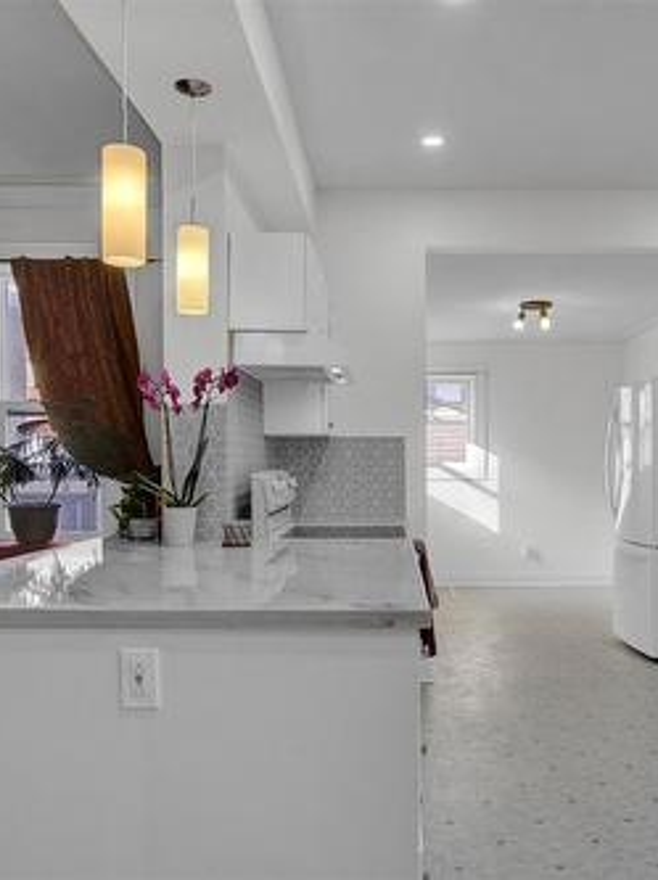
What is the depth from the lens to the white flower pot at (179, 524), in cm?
267.4
